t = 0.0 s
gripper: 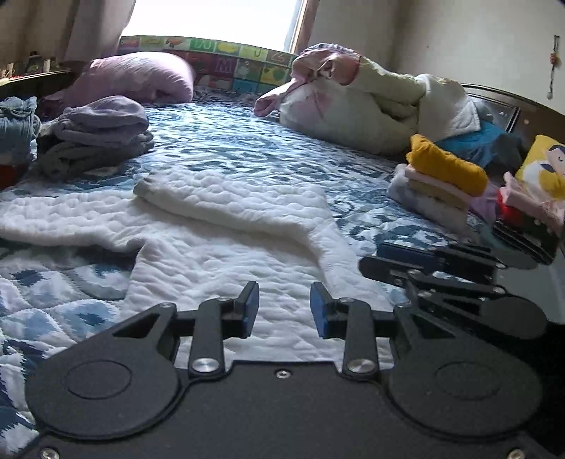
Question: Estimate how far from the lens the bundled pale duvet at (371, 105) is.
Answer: About 84.7 cm

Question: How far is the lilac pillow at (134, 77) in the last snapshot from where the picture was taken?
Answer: About 91.3 cm

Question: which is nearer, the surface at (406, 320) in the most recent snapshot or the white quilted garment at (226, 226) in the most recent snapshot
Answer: The surface at (406, 320) in the most recent snapshot

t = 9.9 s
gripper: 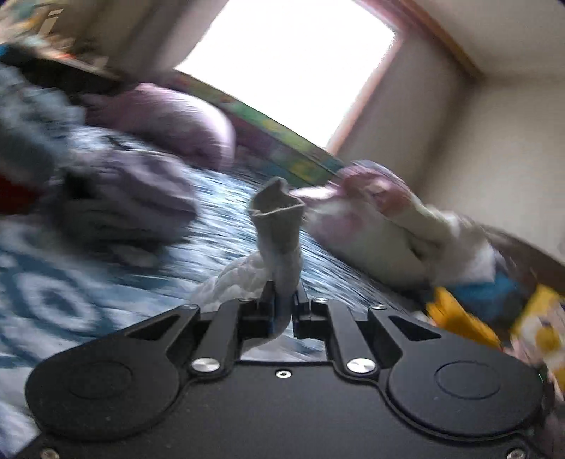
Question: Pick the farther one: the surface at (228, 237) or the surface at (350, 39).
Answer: The surface at (350, 39)

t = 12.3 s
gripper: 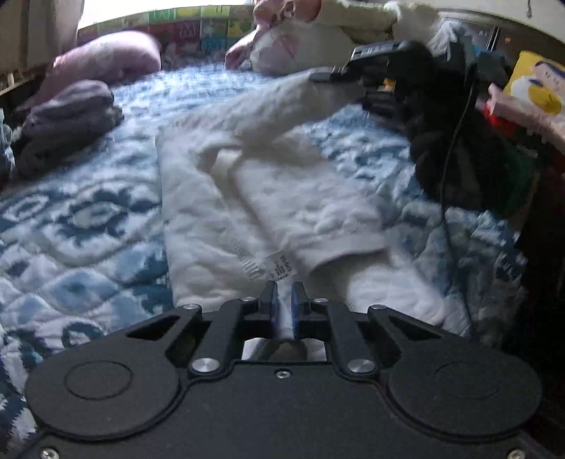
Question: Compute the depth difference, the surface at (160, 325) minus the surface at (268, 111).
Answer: About -18.5 cm

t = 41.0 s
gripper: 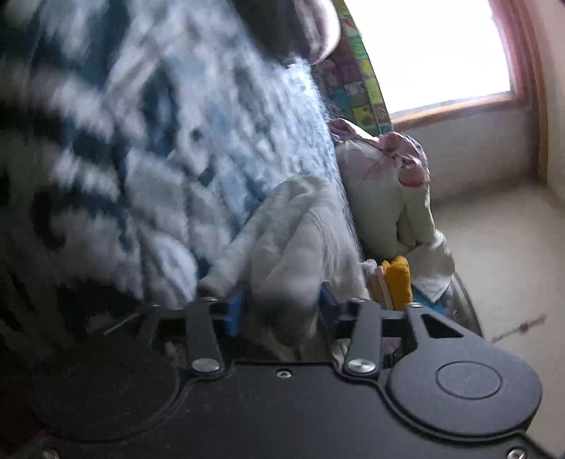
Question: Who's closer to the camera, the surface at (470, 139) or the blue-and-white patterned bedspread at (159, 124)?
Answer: The blue-and-white patterned bedspread at (159, 124)

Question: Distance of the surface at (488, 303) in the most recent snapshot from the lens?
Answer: About 114.4 cm

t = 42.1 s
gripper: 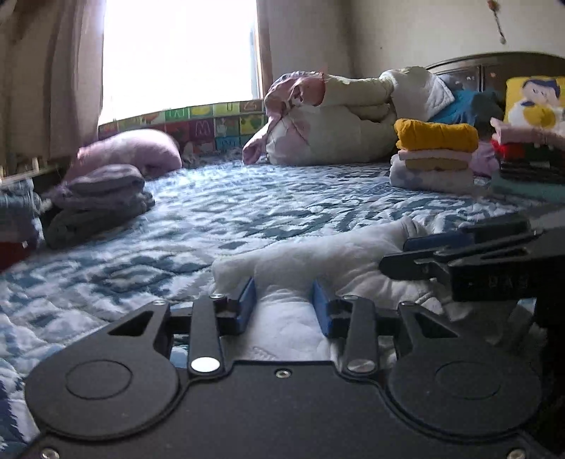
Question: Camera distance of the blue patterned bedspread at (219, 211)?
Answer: About 43.9 cm

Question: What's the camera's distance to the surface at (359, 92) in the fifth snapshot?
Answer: About 88.1 cm

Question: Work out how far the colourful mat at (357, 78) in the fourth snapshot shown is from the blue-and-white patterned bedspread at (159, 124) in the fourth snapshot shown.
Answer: About 183.3 cm

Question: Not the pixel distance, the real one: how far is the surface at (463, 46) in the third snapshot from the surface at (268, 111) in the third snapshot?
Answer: About 22.7 cm

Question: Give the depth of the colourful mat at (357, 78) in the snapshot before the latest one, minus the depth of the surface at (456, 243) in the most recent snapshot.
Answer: 141.0 cm

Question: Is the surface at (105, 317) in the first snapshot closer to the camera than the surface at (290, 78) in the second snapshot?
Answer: Yes

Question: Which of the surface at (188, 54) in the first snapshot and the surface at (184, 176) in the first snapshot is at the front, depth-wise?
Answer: The surface at (184, 176) in the first snapshot

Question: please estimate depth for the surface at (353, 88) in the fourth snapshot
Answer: About 161.6 cm

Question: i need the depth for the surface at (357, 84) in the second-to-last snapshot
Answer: About 159.3 cm

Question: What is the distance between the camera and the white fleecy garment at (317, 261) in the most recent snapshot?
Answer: About 15.8 cm

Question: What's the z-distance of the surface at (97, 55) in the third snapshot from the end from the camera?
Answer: About 76.7 cm

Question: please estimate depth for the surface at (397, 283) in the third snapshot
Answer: About 15.5 cm

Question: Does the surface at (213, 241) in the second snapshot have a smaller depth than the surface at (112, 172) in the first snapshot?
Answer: No

